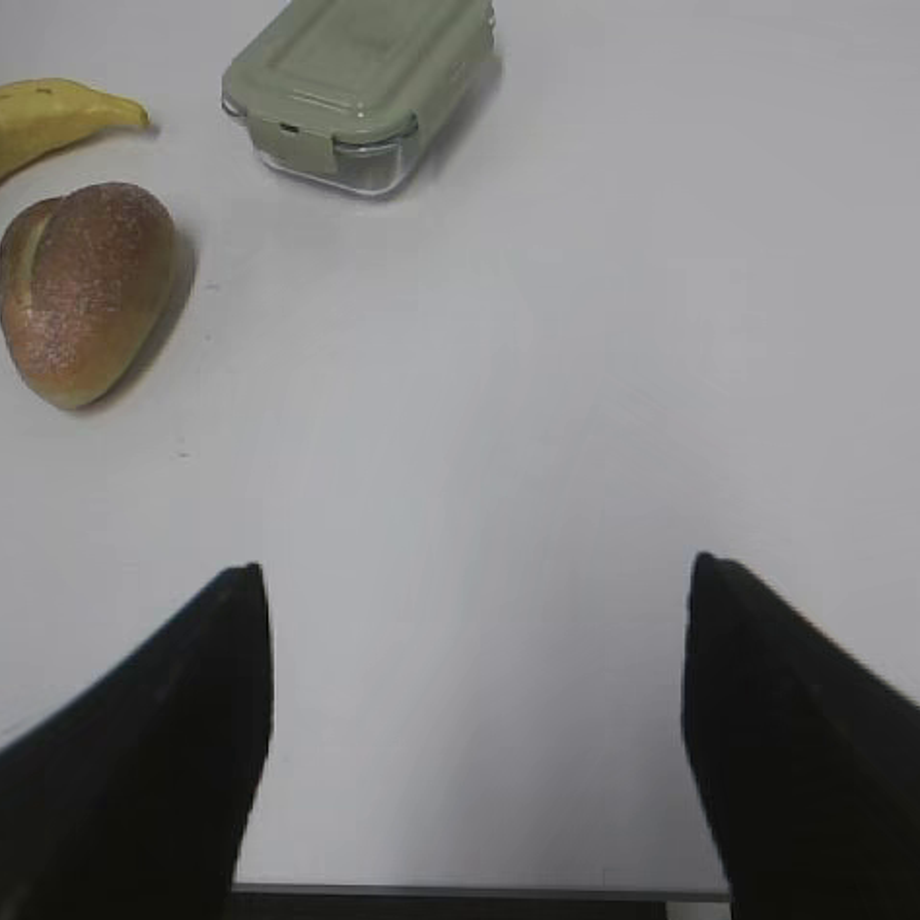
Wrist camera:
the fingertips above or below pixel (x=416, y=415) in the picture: below
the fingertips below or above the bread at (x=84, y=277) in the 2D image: below
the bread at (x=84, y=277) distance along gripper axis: 0.28 meters
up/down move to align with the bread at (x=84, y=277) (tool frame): 0.03 meters down
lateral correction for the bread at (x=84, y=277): left
